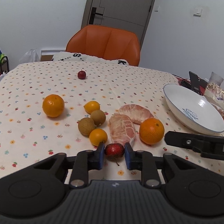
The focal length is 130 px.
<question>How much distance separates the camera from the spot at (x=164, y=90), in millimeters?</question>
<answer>292</answer>
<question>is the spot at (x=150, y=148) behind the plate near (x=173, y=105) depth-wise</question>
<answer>No.</answer>
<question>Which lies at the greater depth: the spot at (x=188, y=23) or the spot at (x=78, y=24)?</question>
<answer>spot at (x=78, y=24)</answer>
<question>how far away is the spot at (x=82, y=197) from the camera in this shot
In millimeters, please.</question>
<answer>47</answer>
